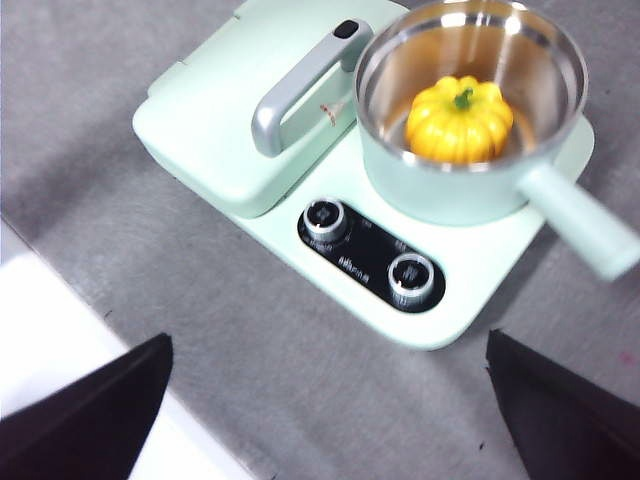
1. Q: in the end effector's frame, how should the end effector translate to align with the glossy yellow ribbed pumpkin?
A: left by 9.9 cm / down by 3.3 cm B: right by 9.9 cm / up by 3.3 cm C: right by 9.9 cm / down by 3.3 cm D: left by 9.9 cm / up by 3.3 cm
B
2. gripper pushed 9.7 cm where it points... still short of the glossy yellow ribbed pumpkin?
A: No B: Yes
B
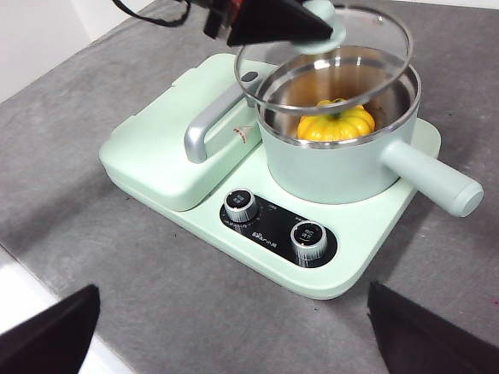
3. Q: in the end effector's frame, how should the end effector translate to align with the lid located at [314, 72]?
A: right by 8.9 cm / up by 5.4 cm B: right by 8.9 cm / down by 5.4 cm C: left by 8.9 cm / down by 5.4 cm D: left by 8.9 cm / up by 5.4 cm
A
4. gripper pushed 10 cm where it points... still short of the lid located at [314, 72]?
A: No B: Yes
B
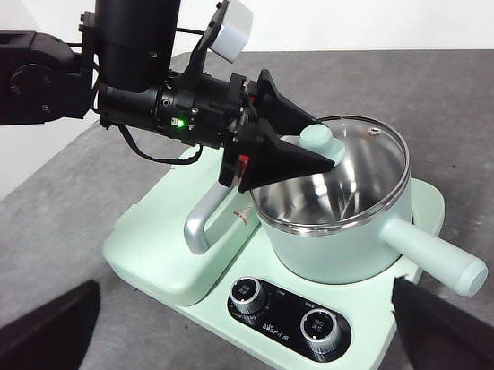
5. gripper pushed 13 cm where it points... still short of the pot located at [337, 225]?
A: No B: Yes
B
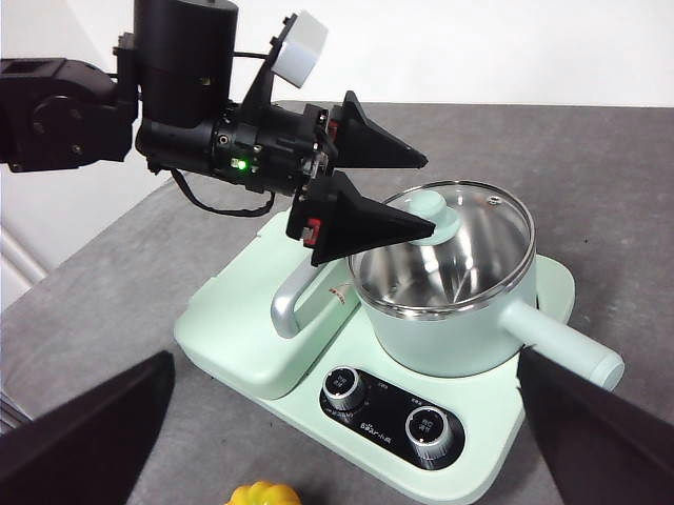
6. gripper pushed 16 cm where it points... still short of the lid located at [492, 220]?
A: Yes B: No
A
